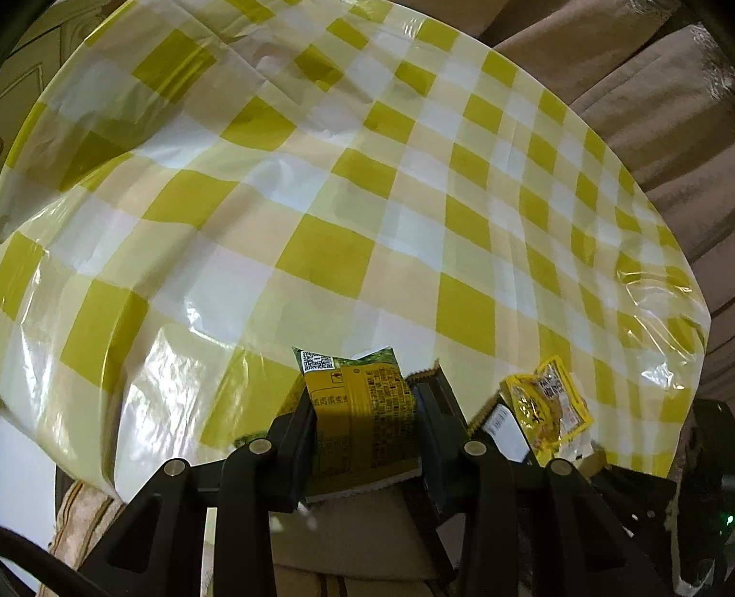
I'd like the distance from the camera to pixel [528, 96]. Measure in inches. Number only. 13.7
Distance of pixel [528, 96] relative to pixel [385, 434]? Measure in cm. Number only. 52.1
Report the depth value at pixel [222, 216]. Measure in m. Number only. 0.179
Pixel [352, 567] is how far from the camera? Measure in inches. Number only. 4.3
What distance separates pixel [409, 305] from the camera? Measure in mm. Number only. 201
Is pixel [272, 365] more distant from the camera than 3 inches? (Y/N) Y.
